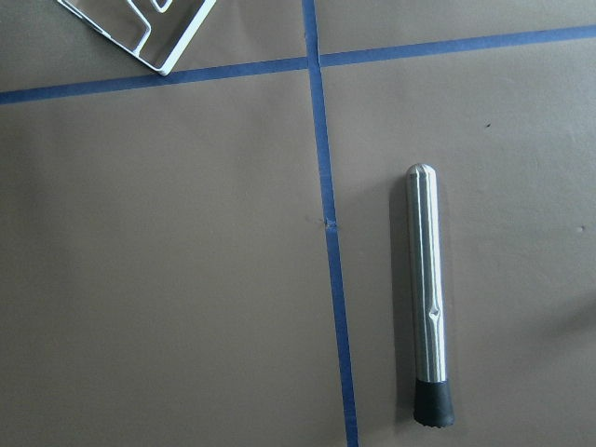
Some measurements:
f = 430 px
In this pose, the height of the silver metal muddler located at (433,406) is 2.5 centimetres.
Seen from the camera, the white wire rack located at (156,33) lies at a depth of 35.3 centimetres.
